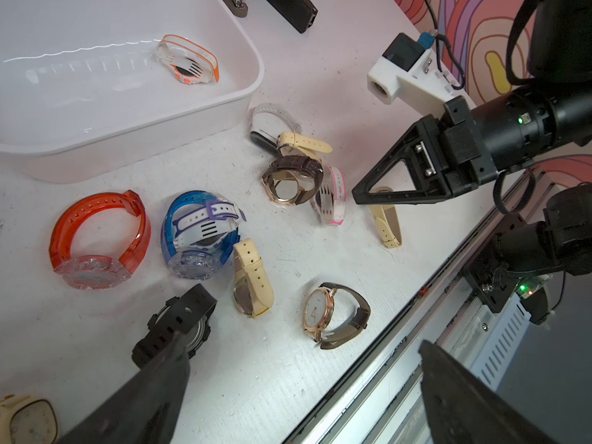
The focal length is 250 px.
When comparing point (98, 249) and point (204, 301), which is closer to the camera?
point (204, 301)

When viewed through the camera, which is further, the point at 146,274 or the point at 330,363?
the point at 330,363

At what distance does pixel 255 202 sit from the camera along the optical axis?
278mm

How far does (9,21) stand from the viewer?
0.224 metres

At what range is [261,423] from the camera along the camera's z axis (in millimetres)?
212

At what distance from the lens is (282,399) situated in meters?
0.223

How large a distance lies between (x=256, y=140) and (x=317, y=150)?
2.98 inches

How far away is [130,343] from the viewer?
20.1cm

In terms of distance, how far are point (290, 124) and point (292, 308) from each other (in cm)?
21.5

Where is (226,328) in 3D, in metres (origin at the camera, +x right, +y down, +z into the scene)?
(-0.063, 0.090, 0.227)

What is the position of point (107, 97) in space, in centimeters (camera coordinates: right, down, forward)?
(-19.6, -12.1, 26.0)

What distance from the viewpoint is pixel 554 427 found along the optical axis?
0.303 metres

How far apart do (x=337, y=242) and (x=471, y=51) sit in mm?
578

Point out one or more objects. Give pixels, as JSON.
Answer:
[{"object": "black watch", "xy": [175, 326]}]

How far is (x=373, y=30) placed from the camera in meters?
0.494

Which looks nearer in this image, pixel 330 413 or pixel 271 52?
pixel 330 413

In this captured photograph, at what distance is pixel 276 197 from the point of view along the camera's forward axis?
281mm

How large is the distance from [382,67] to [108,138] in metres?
0.239
